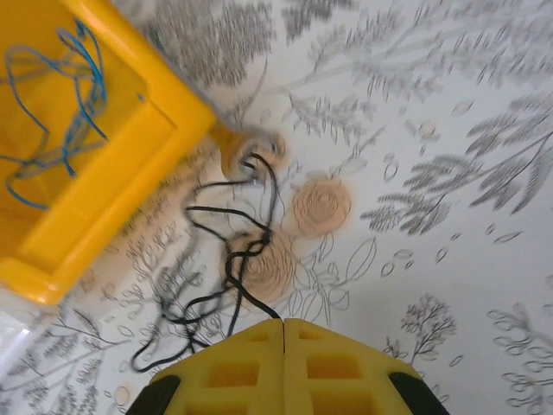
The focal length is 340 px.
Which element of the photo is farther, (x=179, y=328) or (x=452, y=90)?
(x=179, y=328)

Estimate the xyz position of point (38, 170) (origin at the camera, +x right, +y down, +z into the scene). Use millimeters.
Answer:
(-162, -25, 225)

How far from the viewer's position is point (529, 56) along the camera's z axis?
0.448 feet

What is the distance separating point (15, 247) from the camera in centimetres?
15.5

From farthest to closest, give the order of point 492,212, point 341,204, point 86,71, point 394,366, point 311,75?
1. point 86,71
2. point 311,75
3. point 341,204
4. point 492,212
5. point 394,366

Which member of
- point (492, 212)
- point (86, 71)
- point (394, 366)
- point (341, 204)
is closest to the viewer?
point (394, 366)

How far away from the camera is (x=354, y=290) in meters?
0.140

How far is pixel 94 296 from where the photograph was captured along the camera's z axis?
18.9cm

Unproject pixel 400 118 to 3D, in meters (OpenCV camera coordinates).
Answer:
(0.054, -0.040, 0.150)

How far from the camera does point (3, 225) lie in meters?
0.179

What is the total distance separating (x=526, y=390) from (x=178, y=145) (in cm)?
16.2

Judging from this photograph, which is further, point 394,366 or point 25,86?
point 25,86

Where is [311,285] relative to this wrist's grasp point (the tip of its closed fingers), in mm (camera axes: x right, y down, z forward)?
(13, -1, 54)

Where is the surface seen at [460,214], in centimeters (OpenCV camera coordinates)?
(7.2, 0.3, 13.3)

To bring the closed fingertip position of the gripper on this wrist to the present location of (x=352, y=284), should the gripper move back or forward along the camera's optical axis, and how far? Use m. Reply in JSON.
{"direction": "forward", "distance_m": 0.048}

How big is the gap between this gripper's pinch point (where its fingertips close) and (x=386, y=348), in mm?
59

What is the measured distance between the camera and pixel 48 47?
0.235m

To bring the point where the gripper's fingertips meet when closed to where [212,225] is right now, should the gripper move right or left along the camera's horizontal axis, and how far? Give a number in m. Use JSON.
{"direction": "left", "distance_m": 0.035}

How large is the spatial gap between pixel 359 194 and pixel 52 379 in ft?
0.641

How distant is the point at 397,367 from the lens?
65 millimetres

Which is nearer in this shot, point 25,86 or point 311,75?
point 311,75

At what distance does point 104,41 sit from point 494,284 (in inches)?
6.98

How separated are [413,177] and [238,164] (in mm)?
84

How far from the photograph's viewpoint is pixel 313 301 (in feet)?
0.478

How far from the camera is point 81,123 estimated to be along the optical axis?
22.0 cm

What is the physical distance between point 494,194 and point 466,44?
69 mm

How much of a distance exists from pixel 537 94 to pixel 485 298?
8.3 centimetres
